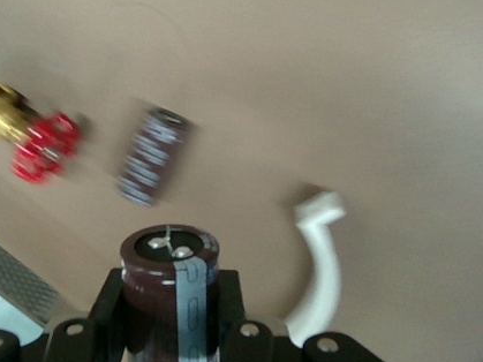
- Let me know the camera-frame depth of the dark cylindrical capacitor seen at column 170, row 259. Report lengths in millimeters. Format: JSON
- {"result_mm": 134}
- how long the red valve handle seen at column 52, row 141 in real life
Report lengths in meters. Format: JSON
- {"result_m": 0.048}
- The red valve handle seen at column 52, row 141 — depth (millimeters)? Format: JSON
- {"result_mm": 283}
